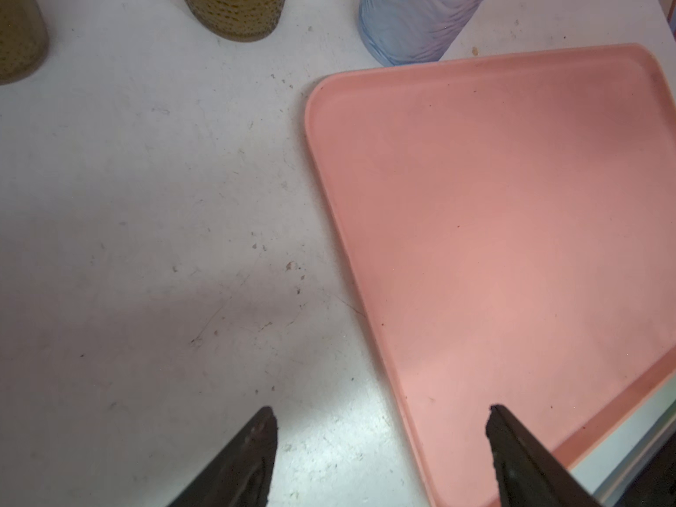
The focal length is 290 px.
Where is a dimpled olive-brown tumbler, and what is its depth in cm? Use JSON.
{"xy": [241, 20], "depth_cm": 15.7}
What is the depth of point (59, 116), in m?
0.137
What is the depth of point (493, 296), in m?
0.202
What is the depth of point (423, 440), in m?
0.171
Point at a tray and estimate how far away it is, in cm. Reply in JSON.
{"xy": [541, 261], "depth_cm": 22.3}
